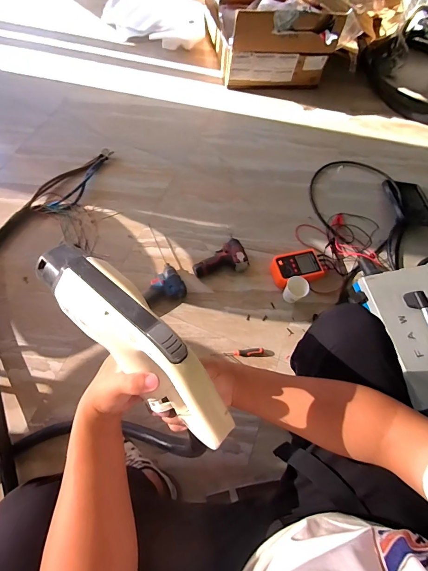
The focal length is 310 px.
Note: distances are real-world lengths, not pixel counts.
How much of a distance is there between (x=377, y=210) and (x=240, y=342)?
31.58 inches

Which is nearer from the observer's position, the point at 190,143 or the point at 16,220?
the point at 16,220

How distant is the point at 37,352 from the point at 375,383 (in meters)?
0.917

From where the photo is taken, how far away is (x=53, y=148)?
1246 mm

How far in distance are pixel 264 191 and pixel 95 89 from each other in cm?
100.6

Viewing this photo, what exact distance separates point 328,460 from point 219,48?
6.364 feet

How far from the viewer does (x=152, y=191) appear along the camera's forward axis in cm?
125.2

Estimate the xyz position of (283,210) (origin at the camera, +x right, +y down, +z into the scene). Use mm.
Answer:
(292, -313, 1294)

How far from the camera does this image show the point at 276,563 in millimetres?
369

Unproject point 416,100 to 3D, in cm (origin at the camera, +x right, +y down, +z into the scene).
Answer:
(105.5, -96.6, 160.4)

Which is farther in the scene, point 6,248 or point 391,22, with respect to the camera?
point 391,22

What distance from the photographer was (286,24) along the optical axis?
1304 millimetres

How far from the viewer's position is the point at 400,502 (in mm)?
424

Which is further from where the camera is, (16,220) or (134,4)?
(134,4)

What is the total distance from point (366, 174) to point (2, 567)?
62.36 inches

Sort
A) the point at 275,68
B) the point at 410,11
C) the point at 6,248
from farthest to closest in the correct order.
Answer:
the point at 410,11
the point at 275,68
the point at 6,248

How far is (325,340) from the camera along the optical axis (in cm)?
51.0

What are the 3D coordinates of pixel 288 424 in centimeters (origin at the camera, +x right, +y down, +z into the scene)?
(10.1, 18.7, 41.6)

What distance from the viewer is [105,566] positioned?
31.6cm

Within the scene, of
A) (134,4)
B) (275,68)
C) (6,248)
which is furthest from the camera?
(134,4)

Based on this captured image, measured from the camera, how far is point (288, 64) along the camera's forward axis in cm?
148.5

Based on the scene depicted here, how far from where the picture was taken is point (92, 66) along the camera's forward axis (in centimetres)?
156.6

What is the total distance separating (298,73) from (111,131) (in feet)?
3.162
